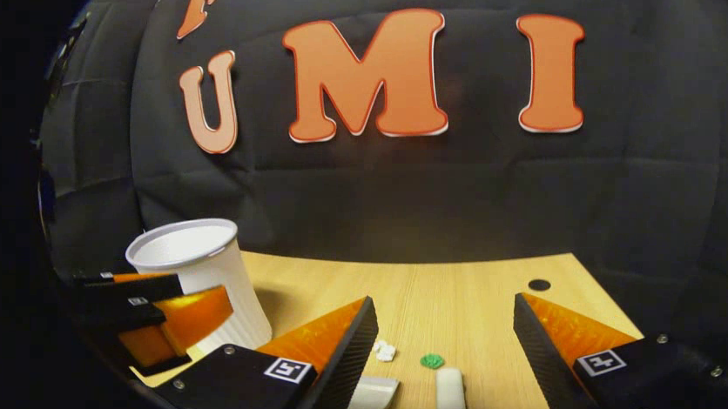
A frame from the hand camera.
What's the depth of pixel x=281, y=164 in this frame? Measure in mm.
~716 millimeters.

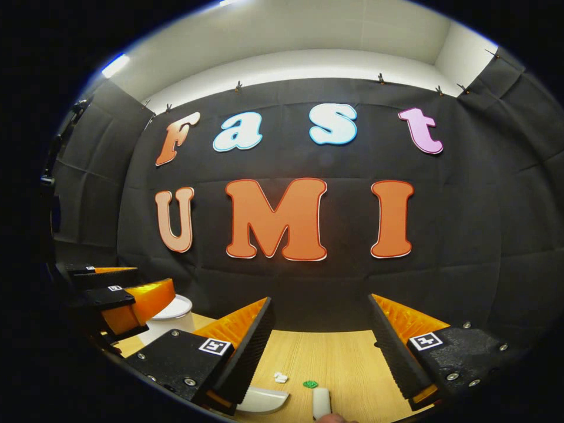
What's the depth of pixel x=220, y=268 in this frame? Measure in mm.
~723 millimeters.

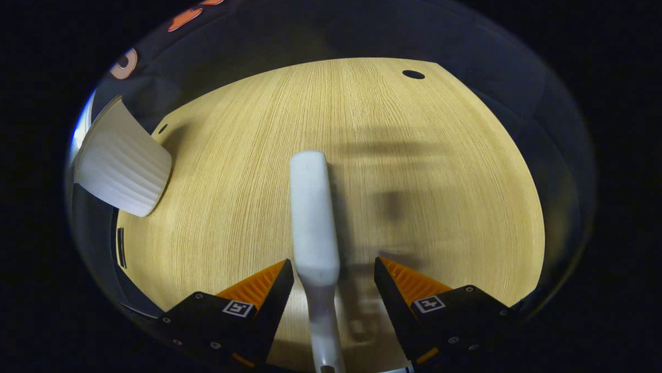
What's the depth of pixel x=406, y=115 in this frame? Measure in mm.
~203 millimeters.

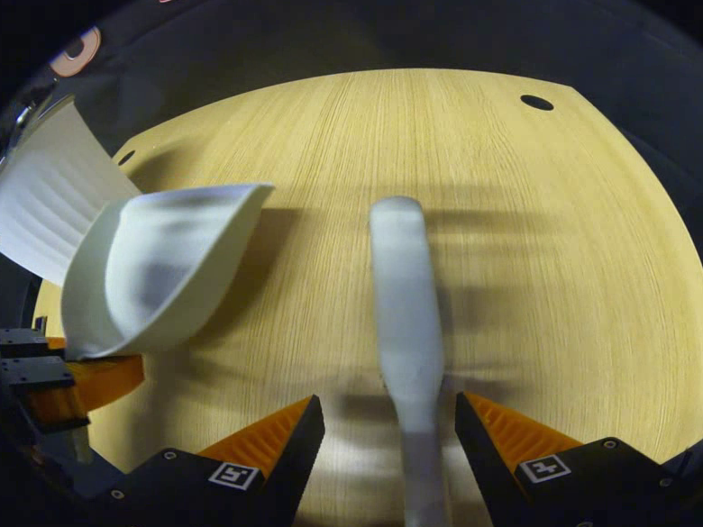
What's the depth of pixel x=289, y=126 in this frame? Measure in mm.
~305 millimeters.

